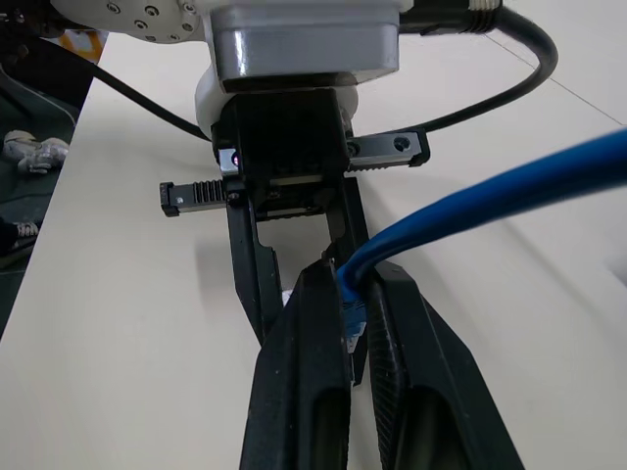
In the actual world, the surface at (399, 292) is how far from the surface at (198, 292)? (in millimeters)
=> Looks like 122 mm.
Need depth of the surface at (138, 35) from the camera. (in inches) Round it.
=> 7 in from the camera.
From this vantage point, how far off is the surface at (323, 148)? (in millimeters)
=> Somewhere near 130 mm.
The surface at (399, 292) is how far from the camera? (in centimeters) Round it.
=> It's 7 cm away.
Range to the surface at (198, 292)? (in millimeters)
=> 174 mm or so.
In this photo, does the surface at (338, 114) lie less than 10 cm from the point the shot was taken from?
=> No.
